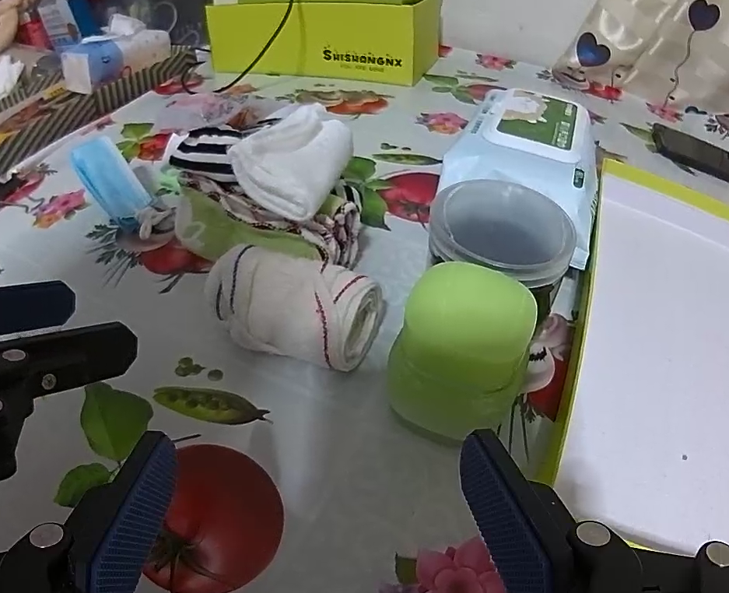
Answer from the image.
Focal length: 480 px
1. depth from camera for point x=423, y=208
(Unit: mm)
322 mm
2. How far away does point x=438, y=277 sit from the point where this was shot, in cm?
18.3 cm
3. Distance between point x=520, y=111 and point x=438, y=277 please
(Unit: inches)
7.0 in
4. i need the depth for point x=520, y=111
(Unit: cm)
29.4 cm
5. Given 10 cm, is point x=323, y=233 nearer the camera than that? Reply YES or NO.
NO
